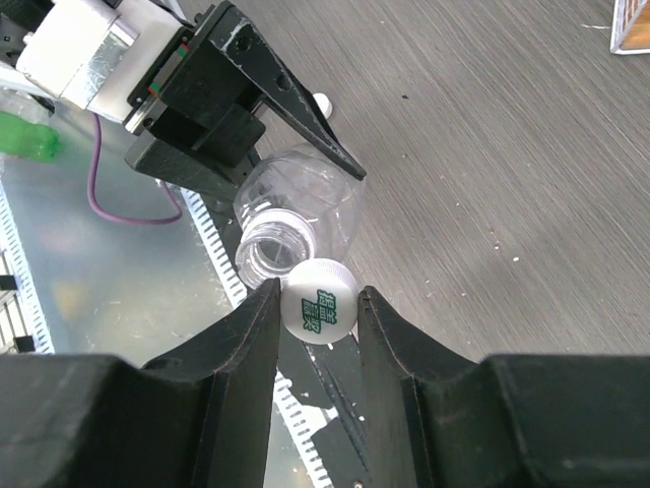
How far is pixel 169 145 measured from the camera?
0.682 feet

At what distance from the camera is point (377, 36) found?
1.537 ft

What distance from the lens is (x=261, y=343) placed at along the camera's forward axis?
0.341 feet

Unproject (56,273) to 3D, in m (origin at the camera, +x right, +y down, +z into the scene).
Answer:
(-0.442, 0.050, 0.644)

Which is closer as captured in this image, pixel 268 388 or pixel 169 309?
pixel 268 388

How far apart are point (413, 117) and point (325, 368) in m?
0.303

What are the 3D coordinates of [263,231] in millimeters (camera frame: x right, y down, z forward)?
(-25, -5, 159)

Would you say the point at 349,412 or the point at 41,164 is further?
the point at 41,164

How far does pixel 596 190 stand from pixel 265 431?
1.286 ft

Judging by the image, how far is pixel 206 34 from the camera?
0.637 ft

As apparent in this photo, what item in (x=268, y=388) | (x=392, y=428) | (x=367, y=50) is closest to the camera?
(x=392, y=428)

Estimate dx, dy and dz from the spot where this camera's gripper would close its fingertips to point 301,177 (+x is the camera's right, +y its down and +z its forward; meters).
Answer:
(-0.010, -0.050, 0.047)

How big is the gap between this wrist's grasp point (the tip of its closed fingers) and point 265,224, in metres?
0.036

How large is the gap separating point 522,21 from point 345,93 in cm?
20.0

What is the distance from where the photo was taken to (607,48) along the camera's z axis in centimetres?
38.0

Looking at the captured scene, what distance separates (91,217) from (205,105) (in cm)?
49.9

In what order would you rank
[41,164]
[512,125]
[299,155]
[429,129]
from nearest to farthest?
[299,155] → [512,125] → [429,129] → [41,164]

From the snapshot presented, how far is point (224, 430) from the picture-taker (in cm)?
7.0

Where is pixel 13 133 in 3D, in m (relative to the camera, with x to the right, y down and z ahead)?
(-0.477, -0.167, 0.600)

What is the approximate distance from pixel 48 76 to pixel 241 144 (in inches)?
5.32

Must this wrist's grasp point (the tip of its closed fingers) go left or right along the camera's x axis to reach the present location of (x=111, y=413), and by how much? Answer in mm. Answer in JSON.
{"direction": "left", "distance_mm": 19}

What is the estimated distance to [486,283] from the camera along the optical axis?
40.4cm

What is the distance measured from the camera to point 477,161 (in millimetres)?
416

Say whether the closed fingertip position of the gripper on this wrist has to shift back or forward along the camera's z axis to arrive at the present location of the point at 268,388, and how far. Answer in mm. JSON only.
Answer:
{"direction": "back", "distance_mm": 31}

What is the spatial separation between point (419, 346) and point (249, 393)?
4.0 cm

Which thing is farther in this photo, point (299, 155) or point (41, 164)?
point (41, 164)

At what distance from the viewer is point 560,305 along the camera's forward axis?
1.240 feet
